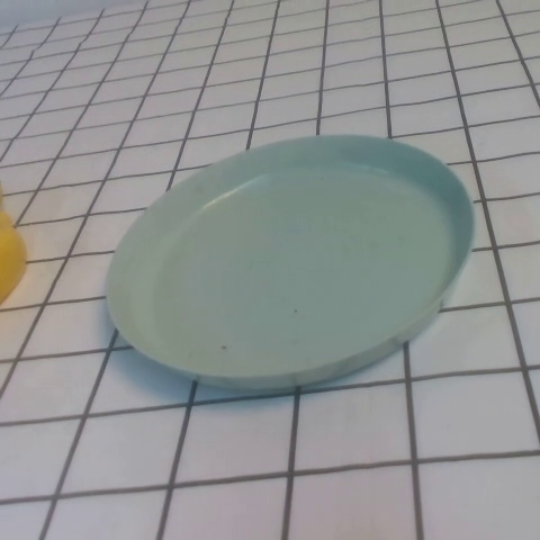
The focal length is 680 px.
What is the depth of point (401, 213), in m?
0.398
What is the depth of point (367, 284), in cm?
35.9
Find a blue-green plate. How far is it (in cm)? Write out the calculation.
Pixel: (284, 269)
Endpoints: (110, 312), (473, 215)
Size in the image = √((473 - 110)² + (312 - 215)²) = 376 px
Physical size ≈ 19.6 cm
Distance = focal length · physical size / size in the image = 680 · 19.6 / 376 = 35.4 cm
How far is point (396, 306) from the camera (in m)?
0.342
